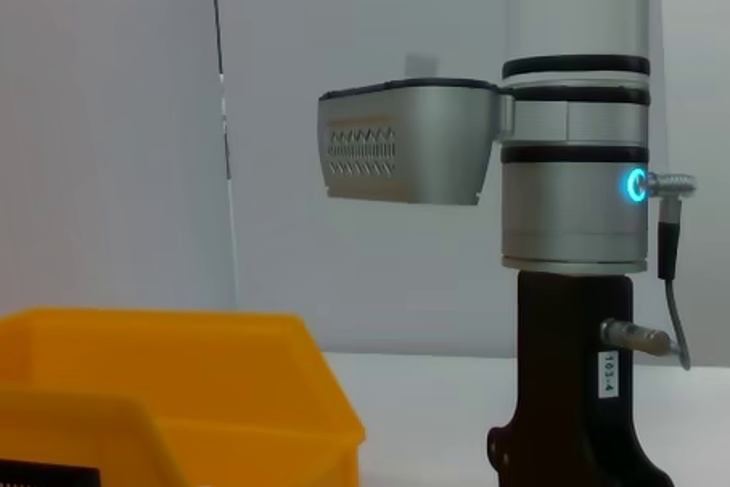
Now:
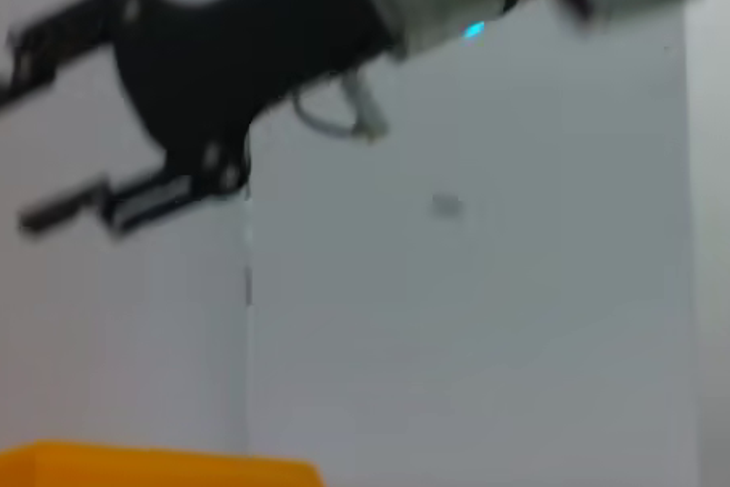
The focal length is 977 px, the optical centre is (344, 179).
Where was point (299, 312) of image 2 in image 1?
[279, 174]
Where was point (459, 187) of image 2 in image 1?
[432, 41]
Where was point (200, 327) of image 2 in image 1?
[181, 193]
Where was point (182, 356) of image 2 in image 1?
[165, 221]
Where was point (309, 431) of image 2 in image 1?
[295, 288]
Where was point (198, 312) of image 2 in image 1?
[178, 179]
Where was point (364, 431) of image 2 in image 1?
[348, 285]
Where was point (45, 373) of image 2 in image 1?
[31, 243]
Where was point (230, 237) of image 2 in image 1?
[205, 103]
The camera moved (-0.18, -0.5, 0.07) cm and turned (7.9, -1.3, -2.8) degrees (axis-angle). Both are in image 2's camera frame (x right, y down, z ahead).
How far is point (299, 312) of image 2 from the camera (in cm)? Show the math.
Match in image 1: (279, 174)
Lens distortion: small
With the camera's turn undone = (279, 174) rotated by (-7.9, 1.3, 2.8) degrees = (298, 307)
Shift in y = 307 − 312 = -5 px, too small to triangulate
Depth by eye ≈ 88.9 cm
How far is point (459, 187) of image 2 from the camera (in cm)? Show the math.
Match in image 1: (432, 41)
Lens distortion: small
With the camera's turn undone = (432, 41) rotated by (-7.9, 1.3, 2.8) degrees = (457, 181)
Shift in y = 181 − 187 = -6 px, too small to triangulate
Depth by eye ≈ 84.7 cm
